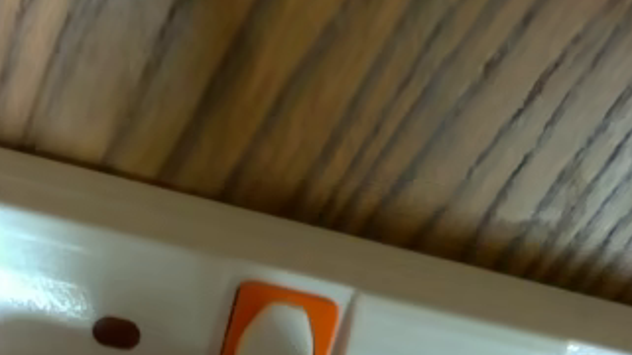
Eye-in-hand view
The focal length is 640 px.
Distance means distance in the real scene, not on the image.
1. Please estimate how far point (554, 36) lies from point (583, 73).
0.3 inches.
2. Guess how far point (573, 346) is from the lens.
3.9 inches.
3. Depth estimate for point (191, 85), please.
4.0 inches.
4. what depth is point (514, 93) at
4.0 inches.
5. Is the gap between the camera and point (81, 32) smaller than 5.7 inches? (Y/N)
Y.
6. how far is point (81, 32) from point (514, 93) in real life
2.7 inches.
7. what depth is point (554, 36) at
3.9 inches.
